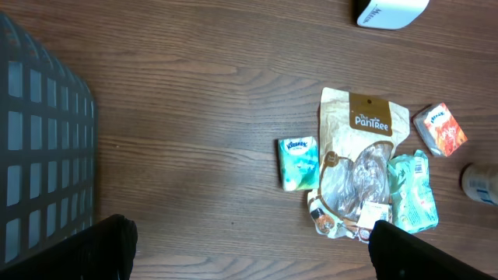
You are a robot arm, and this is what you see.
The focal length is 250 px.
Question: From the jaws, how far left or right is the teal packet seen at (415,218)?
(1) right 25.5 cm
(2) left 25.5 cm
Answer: (1)

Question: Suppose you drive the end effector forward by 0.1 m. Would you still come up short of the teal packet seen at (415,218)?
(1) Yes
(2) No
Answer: (1)

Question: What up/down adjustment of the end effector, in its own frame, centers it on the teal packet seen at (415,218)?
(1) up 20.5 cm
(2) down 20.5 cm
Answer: (2)

